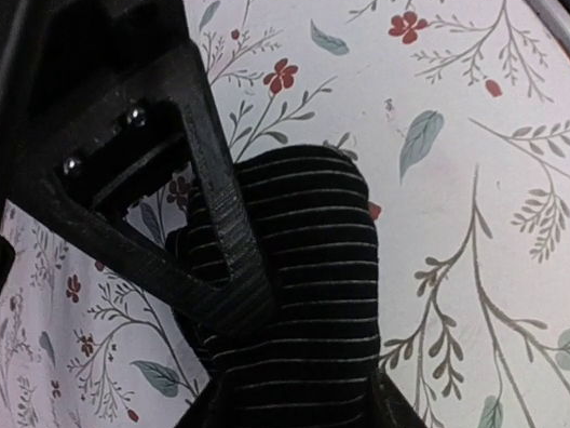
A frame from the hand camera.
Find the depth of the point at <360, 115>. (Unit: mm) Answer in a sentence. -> Looking through the camera, the point at <360, 115> is about 142 millimeters away.
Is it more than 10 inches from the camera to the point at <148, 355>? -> no
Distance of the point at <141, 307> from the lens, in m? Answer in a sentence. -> The camera is separated from the point at <141, 307> by 0.167 meters.
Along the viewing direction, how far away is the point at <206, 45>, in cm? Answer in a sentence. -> The estimated depth of the point at <206, 45> from the camera is 19.4 centimeters.
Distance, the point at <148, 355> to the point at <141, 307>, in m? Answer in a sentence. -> distance from the point at <148, 355> to the point at <141, 307> is roughly 0.023 meters
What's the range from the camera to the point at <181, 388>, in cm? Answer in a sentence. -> Relative to the camera, the point at <181, 388> sits at a depth of 14.7 centimeters.
